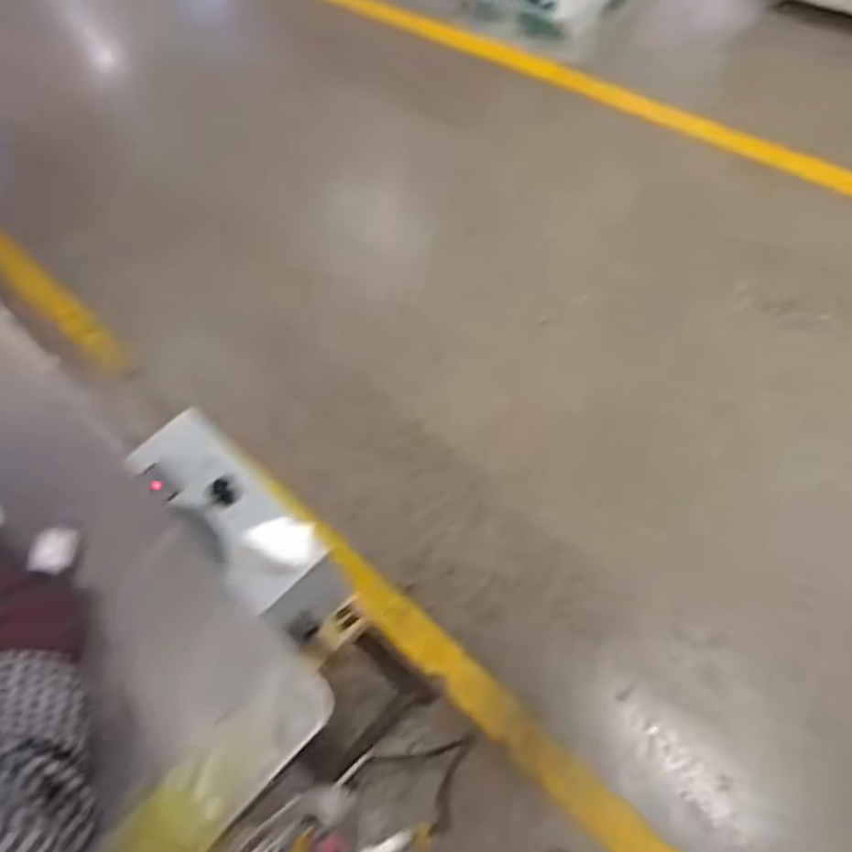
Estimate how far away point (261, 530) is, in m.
0.805
